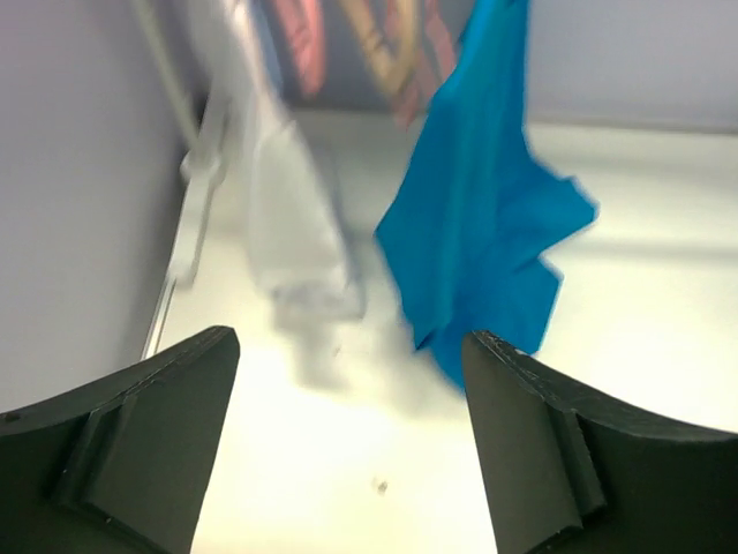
Calculate the distance from the t-shirt at (483, 231) to pixel (206, 444). Give it in cm. Digits only.

47.0

How far into the scene is the t-shirt at (483, 231), counting from the camera? Give it in cm. Digits only.

53.9

Any idea how far pixel (150, 211) is from pixel (413, 251)? Give it in cm. Digits only.

40.3

At what distance from the camera does pixel (150, 211) appear? Give it in cm. Digits only.

59.6

What distance is pixel (206, 444) from the camera at? Give it in cm. Digits only.

12.1

Compute the depth of pixel (345, 405) in camera coordinates. Give it in cm. Digits only.

52.9

Tell me if pixel (603, 368) is nearer to the camera than 20 cm. Reply YES or NO.

NO

